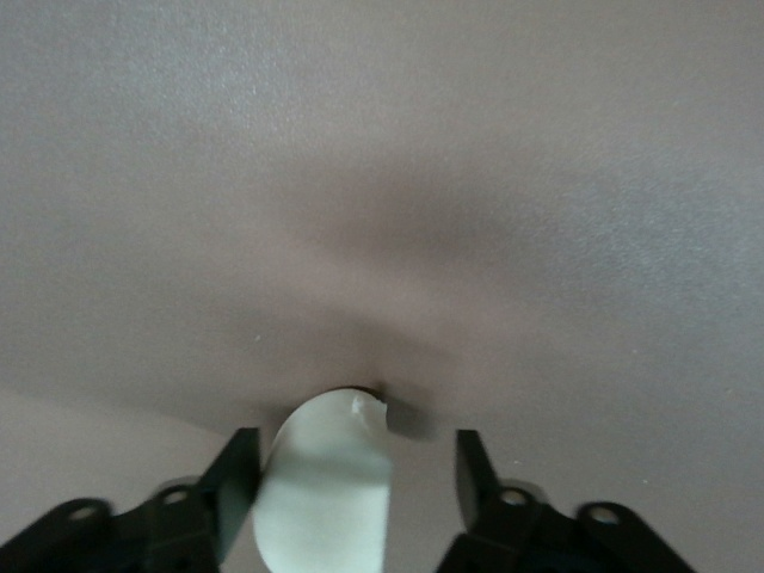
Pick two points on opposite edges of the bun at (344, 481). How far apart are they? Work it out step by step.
Physical span ≈ 3.9 cm
Opposite edges: (262, 481), (390, 481)
Span in the image = 390 - 262 = 128 px
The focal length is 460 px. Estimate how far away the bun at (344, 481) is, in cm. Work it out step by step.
Distance from the camera = focal length * physical span / span in the image = 460 * 3.9 / 128 = 14.0 cm
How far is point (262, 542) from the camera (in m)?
0.14
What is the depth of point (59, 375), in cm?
15.7
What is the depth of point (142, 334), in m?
0.15
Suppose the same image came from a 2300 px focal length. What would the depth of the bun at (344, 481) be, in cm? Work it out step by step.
Distance from the camera = focal length * physical span / span in the image = 2300 * 3.9 / 128 = 70.1 cm
